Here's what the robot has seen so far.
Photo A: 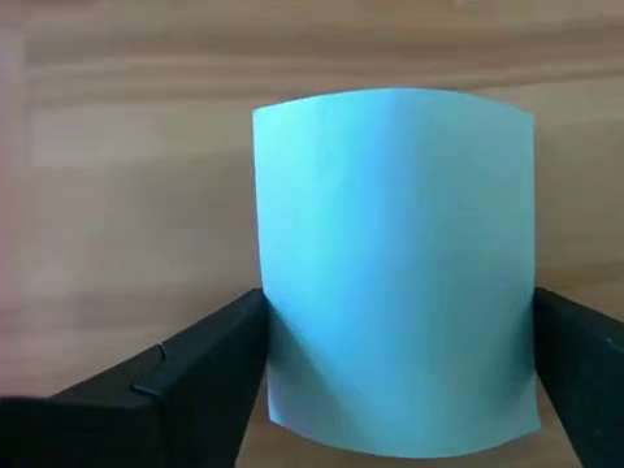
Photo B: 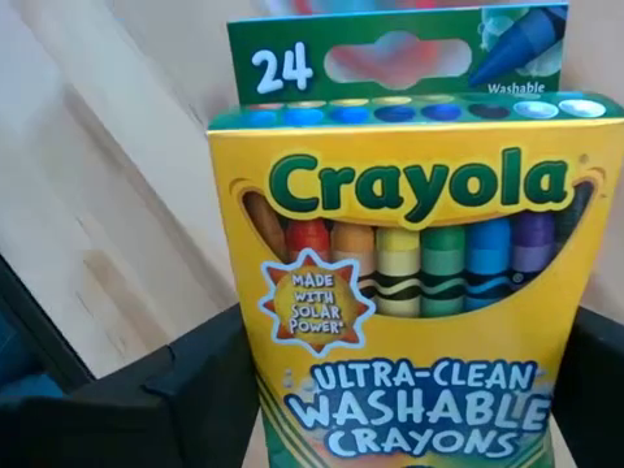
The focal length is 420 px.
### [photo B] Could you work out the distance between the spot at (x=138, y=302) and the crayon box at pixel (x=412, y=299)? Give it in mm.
The distance is about 185mm.

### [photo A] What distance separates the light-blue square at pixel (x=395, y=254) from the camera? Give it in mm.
Roughly 79mm from the viewpoint.

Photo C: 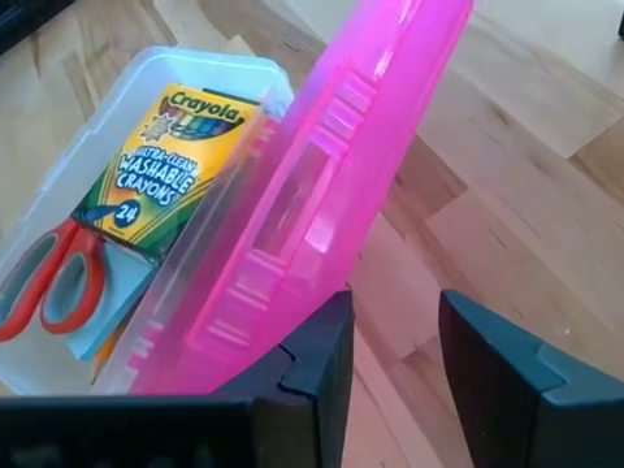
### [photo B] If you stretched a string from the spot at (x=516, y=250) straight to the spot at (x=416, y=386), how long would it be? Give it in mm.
Somewhere around 32mm.

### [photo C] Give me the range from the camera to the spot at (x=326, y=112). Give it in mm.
About 91mm from the camera.

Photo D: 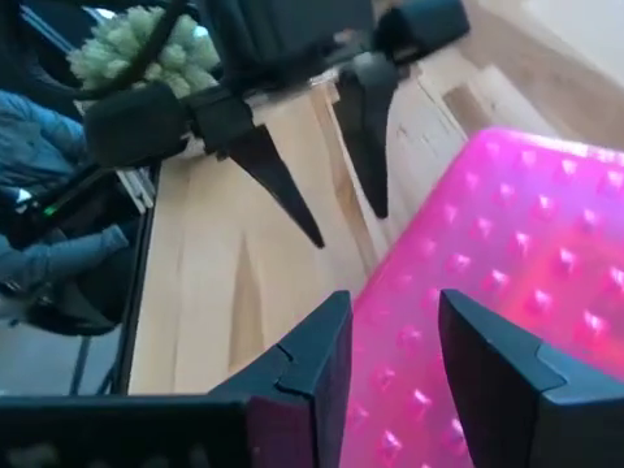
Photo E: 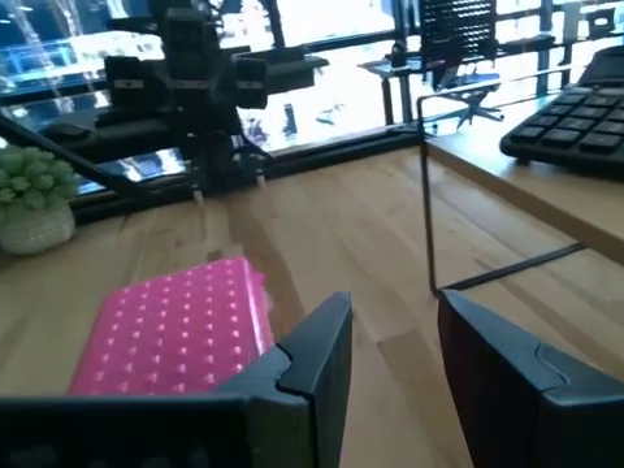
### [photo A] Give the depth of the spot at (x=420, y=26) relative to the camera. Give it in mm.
About 111mm.

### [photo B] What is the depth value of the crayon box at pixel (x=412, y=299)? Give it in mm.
Roughly 73mm from the viewpoint.

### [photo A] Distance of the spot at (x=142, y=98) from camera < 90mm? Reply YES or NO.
NO

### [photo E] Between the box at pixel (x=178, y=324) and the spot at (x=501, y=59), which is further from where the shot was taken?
I'd go with the spot at (x=501, y=59).

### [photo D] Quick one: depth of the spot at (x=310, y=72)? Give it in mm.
Roughly 190mm from the viewpoint.

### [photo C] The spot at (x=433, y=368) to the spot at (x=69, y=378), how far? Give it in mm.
Best guess: 209mm.

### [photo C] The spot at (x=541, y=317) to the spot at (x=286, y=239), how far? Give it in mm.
I get 135mm.

